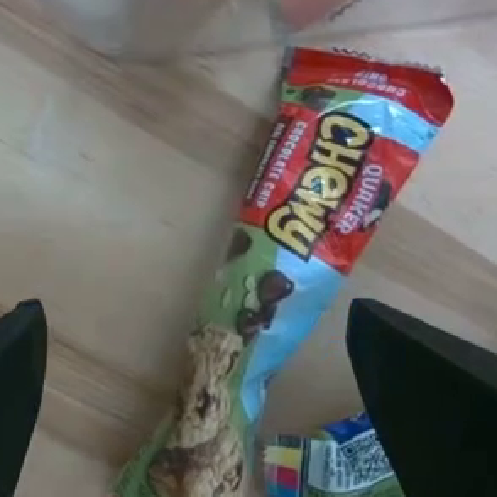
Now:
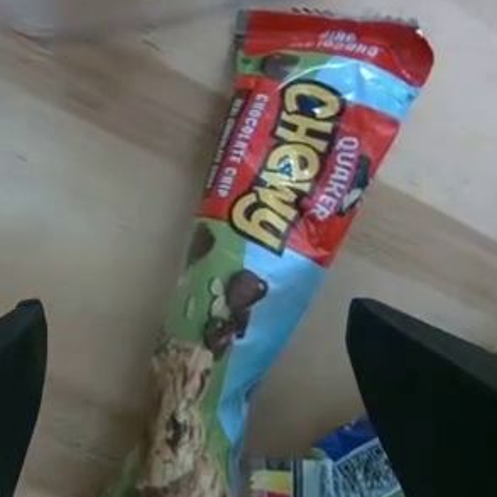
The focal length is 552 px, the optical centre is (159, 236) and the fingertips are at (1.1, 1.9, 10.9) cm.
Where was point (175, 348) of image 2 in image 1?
[210, 331]
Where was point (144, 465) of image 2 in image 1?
[175, 429]
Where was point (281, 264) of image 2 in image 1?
[307, 268]
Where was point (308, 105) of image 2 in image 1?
[341, 134]
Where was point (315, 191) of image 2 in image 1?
[341, 209]
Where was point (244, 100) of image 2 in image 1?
[285, 125]
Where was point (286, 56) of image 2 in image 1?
[325, 90]
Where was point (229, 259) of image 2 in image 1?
[262, 260]
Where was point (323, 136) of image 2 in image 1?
[352, 162]
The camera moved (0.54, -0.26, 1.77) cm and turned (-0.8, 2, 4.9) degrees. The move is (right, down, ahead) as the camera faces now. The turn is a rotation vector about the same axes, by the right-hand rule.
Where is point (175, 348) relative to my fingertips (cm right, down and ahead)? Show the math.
Same point in image 1: (210, 331)
Lens distortion: small
Corrected for the turn = (210, 331) rotated by (0.8, -2, -4.9) degrees = (198, 319)
Shift in y = 319 - 348 = -29 px
Pixels from centre = 319 - 236 = 83 px
Depth = (focal length * move down - pixels from centre * move ahead) / shift = (552 * (-0.26) - 83 * 1.77) / (-29) = (-143.52 - 146.91) / (-29) = -290.43 / (-29) = 10.0 cm
Right of the camera = (x - centre x) * depth / focal length = (175 - 159) * 10.0 / 552 = 0.3 cm
Down from the camera = (y - centre y) * depth / focal length = (348 - 236) * 10.0 / 552 = 2.0 cm
Offset = (right, down, depth) - fingertips = (0.3, 2.0, 10.0) - (1.1, 1.9, 10.9) = (-0.8, 0.1, -0.9) cm
If I closed now, would that point be between the fingertips? yes
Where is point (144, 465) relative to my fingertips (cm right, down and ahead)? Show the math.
Same point in image 1: (175, 429)
Lens distortion: small
Corrected for the turn = (175, 429) rotated by (0.8, -2, -4.9) degrees = (172, 419)
Shift in y = 419 - 465 = -46 px
Pixels from centre = 419 - 236 = 183 px
Depth = (focal length * move down - pixels from centre * move ahead) / shift = (552 * (-0.26) - 183 * 1.77) / (-46) = (-143.52 - 323.91) / (-46) = -467.43 / (-46) = 10.2 cm
Right of the camera = (x - centre x) * depth / focal length = (144 - 159) * 10.2 / 552 = -0.3 cm
Down from the camera = (y - centre y) * depth / focal length = (465 - 236) * 10.2 / 552 = 4.2 cm
Offset = (right, down, depth) - fingertips = (-0.3, 4.2, 10.2) - (1.1, 1.9, 10.9) = (-1.4, 2.3, -0.7) cm
If I closed now, would that point be between the fingertips? no
